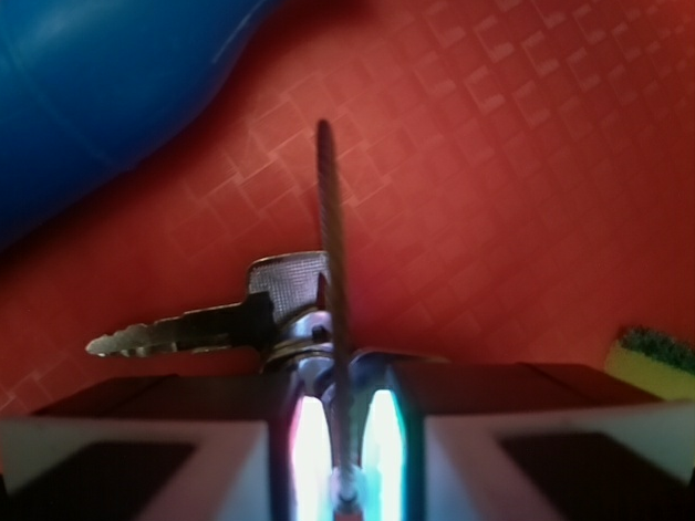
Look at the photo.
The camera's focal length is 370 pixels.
Q: the depth at the point at (300, 290)? (in meters) No need to be exact. Return JSON.
A: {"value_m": 0.08}
Q: the camera and the point at (390, 333) more than 0.2 m apart? Return JSON.
A: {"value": false}
Q: The point at (497, 82) is how far from the camera? (in meters) No need to be exact. Return JSON.
A: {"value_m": 0.09}
Q: How far from the camera would you say the point at (299, 53) is? (in meters) No need to be exact. Return JSON.
A: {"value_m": 0.08}
Q: If I'm looking through this camera, how far away is the point at (629, 343)? (in meters) No need to be exact. Return JSON.
A: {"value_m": 0.10}
